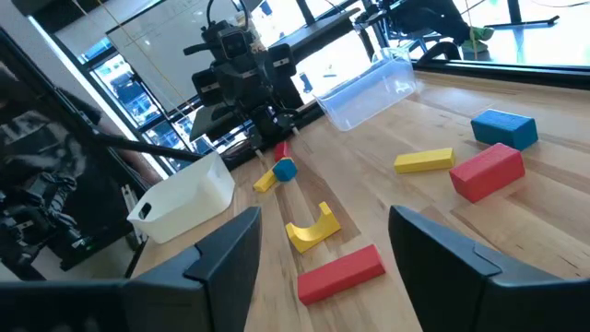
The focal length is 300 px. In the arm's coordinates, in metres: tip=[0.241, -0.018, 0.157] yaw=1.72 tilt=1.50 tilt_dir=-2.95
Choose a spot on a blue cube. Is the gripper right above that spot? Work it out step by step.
Blue cube: pixel (501, 127)
Going straight down, the gripper lands: below the picture
Gap right in the picture ~ 0.169 m
Gap up in the picture ~ 0.227 m
Picture right, in the arm's axes = (cos(yaw), sin(yaw)) = (cos(1.72), sin(1.72)) = (-0.149, 0.989)
Picture up, in the arm's axes = (-sin(yaw), cos(yaw)) = (-0.989, -0.149)
Move = gap right * picture right + gap up * picture up = 0.169 * (-0.149, 0.989) + 0.227 * (-0.989, -0.149) = (-0.250, 0.133) m
Target = tip + move = (0.241, -0.018) + (-0.250, 0.133) = (-0.009, 0.115) m
Length of the move = sqrt((-0.250)**2 + 0.133**2) = 0.283 m
Lined up (within 0.02 m)? 0.283 >= 0.02, so no
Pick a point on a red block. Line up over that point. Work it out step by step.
Red block: pixel (486, 173)
Going straight down, the gripper lands: below the picture
Gap right in the picture ~ 0.119 m
Gap up in the picture ~ 0.171 m
Picture right, in the arm's axes = (cos(yaw), sin(yaw)) = (cos(1.72), sin(1.72)) = (-0.149, 0.989)
Picture up, in the arm's axes = (-sin(yaw), cos(yaw)) = (-0.989, -0.149)
Move = gap right * picture right + gap up * picture up = 0.119 * (-0.149, 0.989) + 0.171 * (-0.989, -0.149) = (-0.187, 0.092) m
Target = tip + move = (0.241, -0.018) + (-0.187, 0.092) = (0.054, 0.074) m
Length of the move = sqrt((-0.187)**2 + 0.092**2) = 0.208 m
Lined up before moving (within 0.02 m)? 0.208 >= 0.02, so no
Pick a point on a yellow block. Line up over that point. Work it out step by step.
Yellow block: pixel (308, 236)
Going straight down, the gripper lands: below the picture
Gap right in the picture ~ -0.085 m
Gap up in the picture ~ 0.212 m
Picture right, in the arm's axes = (cos(yaw), sin(yaw)) = (cos(1.72), sin(1.72)) = (-0.149, 0.989)
Picture up, in the arm's axes = (-sin(yaw), cos(yaw)) = (-0.989, -0.149)
Move = gap right * picture right + gap up * picture up = -0.085 * (-0.149, 0.989) + 0.212 * (-0.989, -0.149) = (-0.197, -0.116) m
Target = tip + move = (0.241, -0.018) + (-0.197, -0.116) = (0.044, -0.134) m
Length of the move = sqrt((-0.197)**2 + (-0.116)**2) = 0.229 m
Lined up before moving (within 0.02 m)? 0.229 >= 0.02, so no
